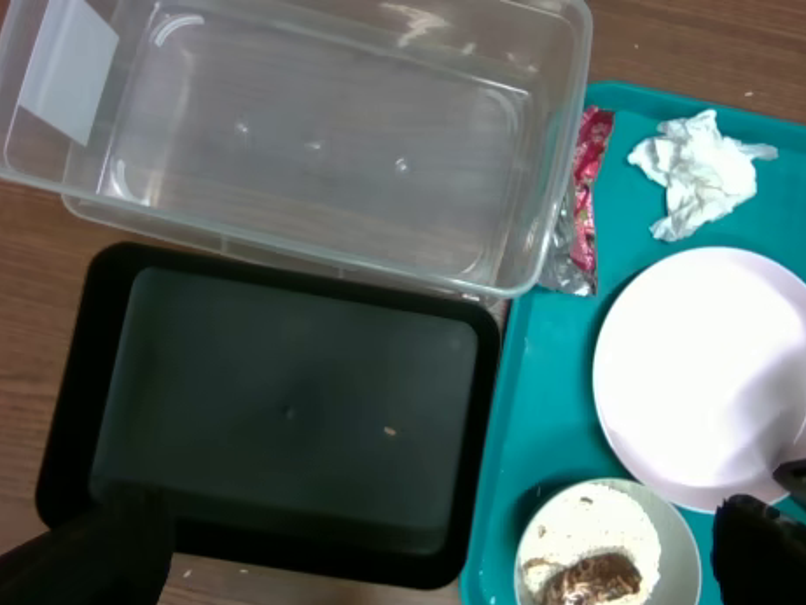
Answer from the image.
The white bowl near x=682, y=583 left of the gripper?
no
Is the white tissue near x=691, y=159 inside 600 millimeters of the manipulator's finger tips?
yes
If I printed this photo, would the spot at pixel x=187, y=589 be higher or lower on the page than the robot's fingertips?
lower
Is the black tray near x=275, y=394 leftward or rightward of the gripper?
left
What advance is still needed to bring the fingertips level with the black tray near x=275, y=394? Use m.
~0.261 meters
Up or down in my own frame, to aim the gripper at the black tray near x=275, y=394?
down
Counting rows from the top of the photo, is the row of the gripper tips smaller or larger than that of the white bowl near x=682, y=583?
smaller
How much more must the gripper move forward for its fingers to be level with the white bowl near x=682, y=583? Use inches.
~7.4 inches
